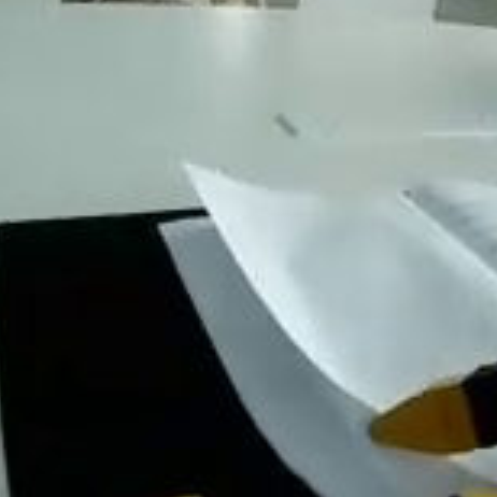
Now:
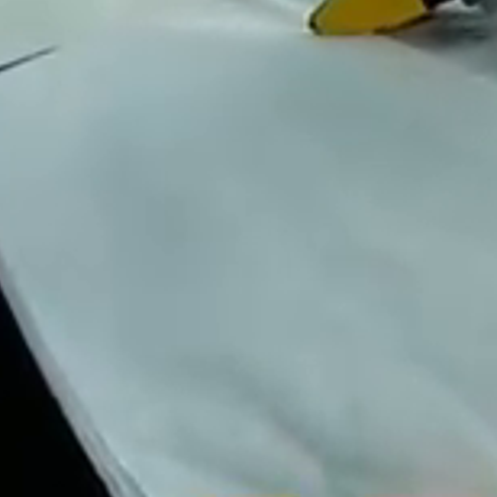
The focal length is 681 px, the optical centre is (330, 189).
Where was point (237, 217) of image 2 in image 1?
[373, 371]
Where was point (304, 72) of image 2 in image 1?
[425, 281]
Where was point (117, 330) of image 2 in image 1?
[300, 420]
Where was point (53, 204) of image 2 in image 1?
[258, 332]
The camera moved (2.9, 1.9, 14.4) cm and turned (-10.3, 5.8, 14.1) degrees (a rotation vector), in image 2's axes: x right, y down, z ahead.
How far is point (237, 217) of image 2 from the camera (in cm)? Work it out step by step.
Same point in image 1: (373, 371)
Lens distortion: too large to triangulate
Estimated depth ≈ 20.2 cm
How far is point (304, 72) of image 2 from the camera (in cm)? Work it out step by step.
Same point in image 1: (425, 281)
Lens distortion: small
Without the rotation = (425, 281) rotated by (10.3, -5.8, -14.1) degrees = (360, 142)
Shift in y = 142 − 72 = 70 px
Pixels from centre = 142 − 189 = -47 px
Depth = (focal length × move down − pixels from centre × move ahead) / shift = (681 × 1.9 − (-47) × 14.4) / 70 = (1293.9 − (-676.8)) / 70 = 1970.7 / 70 = 28.2 cm
